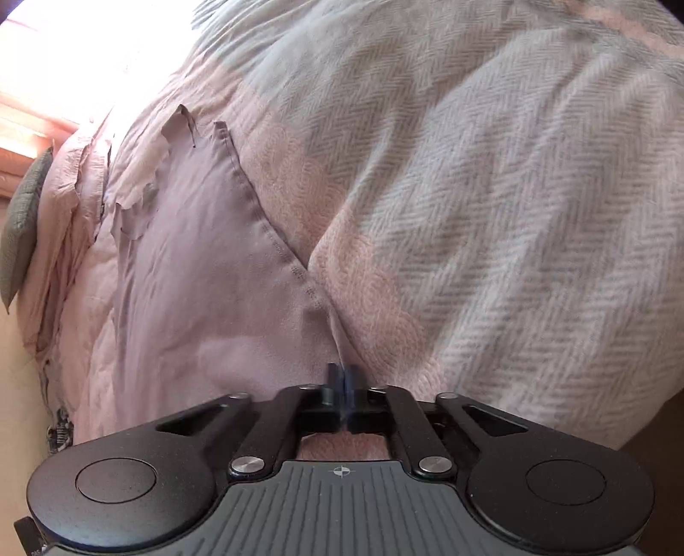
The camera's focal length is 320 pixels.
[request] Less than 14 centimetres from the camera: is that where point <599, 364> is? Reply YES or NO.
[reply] YES
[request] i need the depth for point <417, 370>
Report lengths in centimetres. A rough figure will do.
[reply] Approx. 15 centimetres
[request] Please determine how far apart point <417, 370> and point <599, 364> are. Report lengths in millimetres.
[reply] Approx. 85 millimetres
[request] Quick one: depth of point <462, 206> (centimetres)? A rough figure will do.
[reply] Approx. 14 centimetres
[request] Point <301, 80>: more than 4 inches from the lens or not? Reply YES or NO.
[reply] YES
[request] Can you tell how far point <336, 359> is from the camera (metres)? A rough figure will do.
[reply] Approx. 0.18 metres
